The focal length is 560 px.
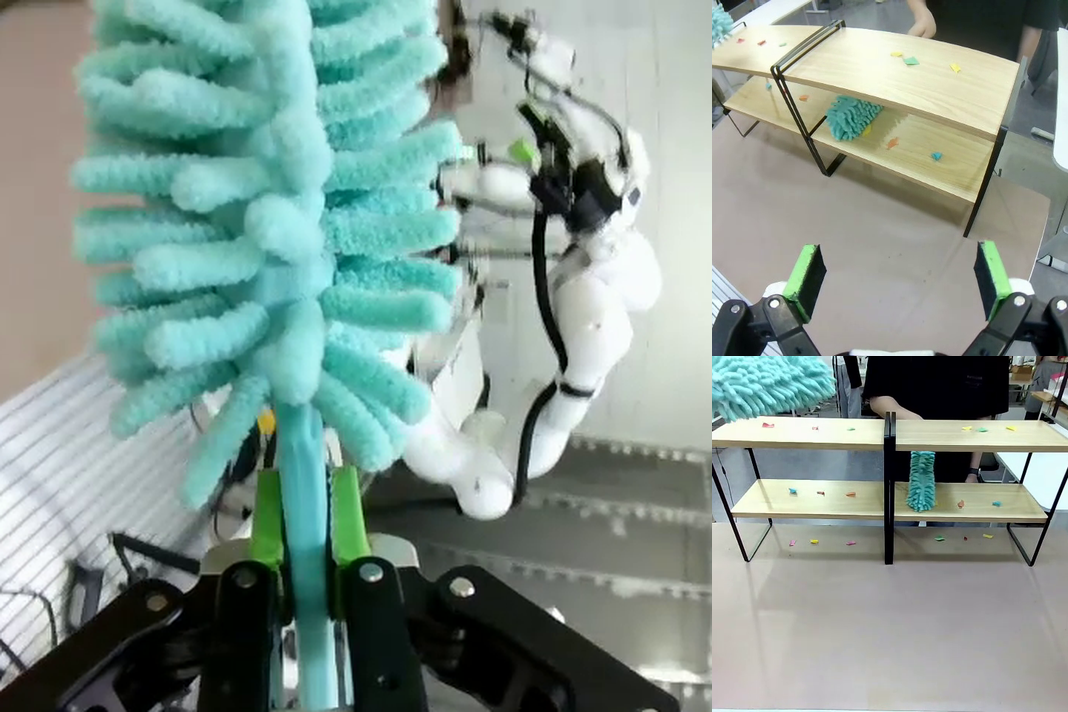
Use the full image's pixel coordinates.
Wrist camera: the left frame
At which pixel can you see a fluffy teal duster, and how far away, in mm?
[276, 220], 92 mm

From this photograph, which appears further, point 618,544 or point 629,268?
point 618,544

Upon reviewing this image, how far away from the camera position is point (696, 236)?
3049mm

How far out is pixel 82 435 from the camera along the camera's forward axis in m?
0.79

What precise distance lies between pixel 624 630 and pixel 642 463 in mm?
1539

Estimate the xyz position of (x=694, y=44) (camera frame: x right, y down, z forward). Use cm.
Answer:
(199.4, -179.4, 248.9)

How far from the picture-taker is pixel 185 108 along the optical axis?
86mm

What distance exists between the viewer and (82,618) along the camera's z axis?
762 mm

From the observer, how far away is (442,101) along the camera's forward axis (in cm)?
220.9

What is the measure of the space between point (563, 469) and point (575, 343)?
341.7 cm

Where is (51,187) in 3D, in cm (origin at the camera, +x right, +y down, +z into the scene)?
(-33.8, -19.3, 54.9)

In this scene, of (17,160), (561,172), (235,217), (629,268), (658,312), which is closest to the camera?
(235,217)

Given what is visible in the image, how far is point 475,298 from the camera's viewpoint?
277.8cm

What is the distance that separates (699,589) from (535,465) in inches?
107.75

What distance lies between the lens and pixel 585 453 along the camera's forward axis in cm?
393.3

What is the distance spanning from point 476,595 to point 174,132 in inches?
4.08

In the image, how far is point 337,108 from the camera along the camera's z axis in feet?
0.32

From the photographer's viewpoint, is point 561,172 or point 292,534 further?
point 561,172
